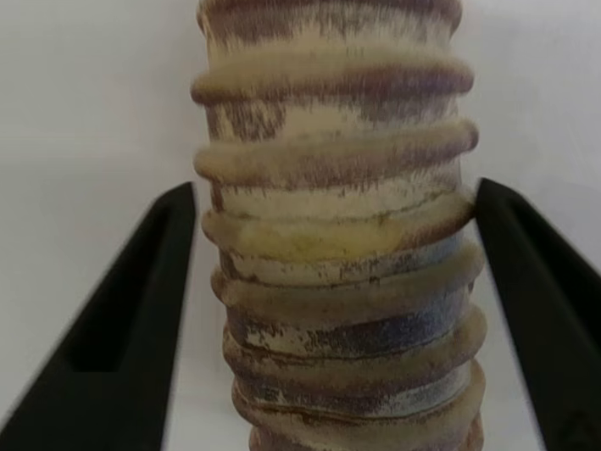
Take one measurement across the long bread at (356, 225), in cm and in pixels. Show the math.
Actual size ≈ 5.8 cm
Edges: (204, 232), (469, 220)
Size in the image = √((469 - 204)² + (232 - 220)²) = 265 px
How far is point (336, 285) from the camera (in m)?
0.112
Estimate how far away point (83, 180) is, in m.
0.164
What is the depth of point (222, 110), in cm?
11.1
